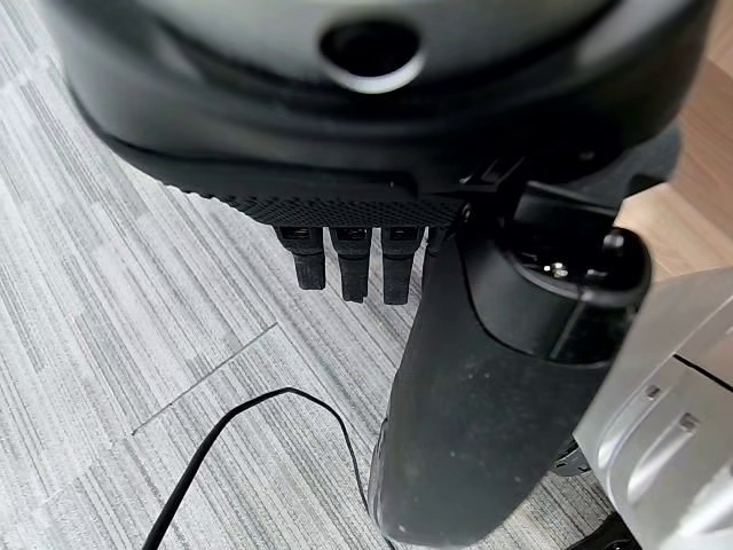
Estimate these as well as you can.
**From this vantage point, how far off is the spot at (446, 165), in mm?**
59 millimeters

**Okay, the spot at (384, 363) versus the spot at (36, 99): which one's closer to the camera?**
The spot at (384, 363)

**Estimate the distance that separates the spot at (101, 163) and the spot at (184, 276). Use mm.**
337 millimeters

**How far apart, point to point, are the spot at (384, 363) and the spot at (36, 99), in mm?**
1010 millimeters

